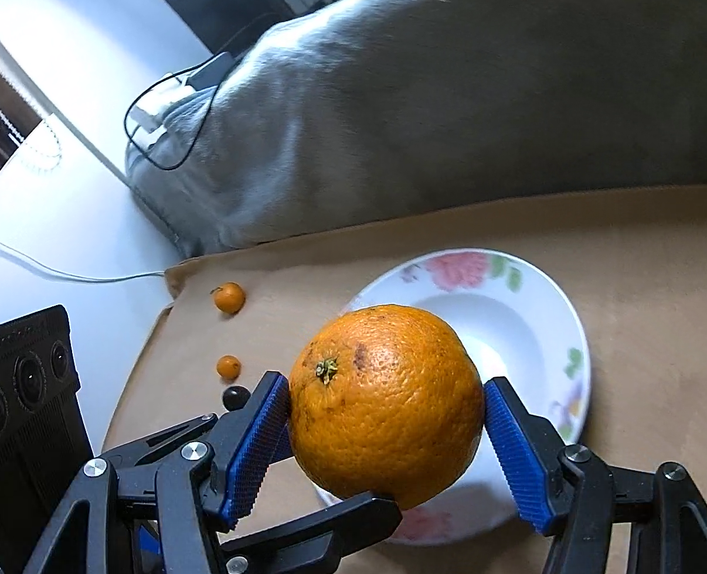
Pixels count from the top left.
Give me the range from the camera to the floral plate at <526, 293>. Tell me briefly.
Somewhere near 18.8 cm.

how far is the orange at <386, 407> from the floral plate at <526, 293> in real life
Tell me briefly.
About 13.2 cm, straight-line.

Distance of point <468, 566> relative to point <567, 570>? Tell me briefly.
The distance is about 13.7 cm.

Is the separation between the orange at <386, 407> and the camera under 16 cm? Return a boolean.
True

